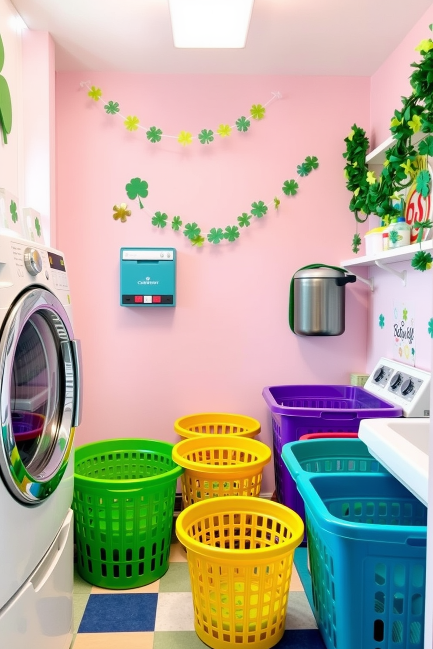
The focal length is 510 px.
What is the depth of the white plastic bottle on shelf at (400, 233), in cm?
220.7
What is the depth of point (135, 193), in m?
2.689
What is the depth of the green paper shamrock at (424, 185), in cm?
213.7
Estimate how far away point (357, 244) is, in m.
2.768
